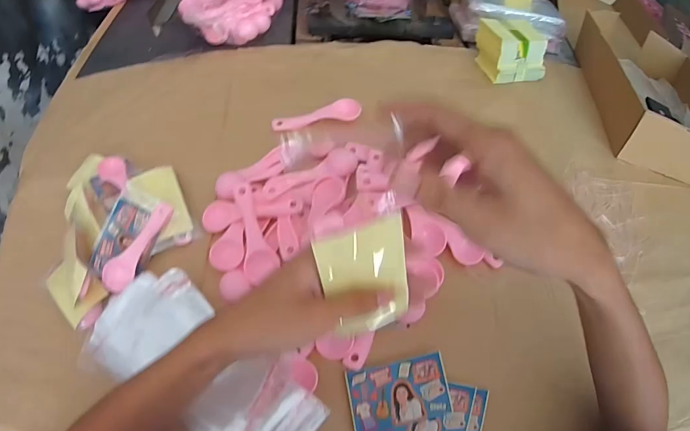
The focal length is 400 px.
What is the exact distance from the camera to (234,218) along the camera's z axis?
42.6cm

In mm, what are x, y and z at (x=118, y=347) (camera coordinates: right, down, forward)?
(-218, 129, 335)

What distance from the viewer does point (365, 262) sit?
258 mm

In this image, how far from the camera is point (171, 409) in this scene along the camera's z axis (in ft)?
0.853

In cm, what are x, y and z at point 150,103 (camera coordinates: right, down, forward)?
(-27.6, -17.2, 52.7)

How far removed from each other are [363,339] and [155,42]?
1.976ft

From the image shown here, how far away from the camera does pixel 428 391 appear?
1.109ft

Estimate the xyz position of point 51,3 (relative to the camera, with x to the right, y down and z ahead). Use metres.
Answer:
(-0.909, -0.755, 0.940)

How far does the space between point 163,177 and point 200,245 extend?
93 millimetres

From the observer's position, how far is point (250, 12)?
22.37 inches

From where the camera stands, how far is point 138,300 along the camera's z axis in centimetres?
35.8

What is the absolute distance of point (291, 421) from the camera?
30.3 cm

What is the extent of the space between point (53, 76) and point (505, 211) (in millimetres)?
1366

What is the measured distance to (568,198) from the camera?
0.664 feet

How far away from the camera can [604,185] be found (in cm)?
45.9
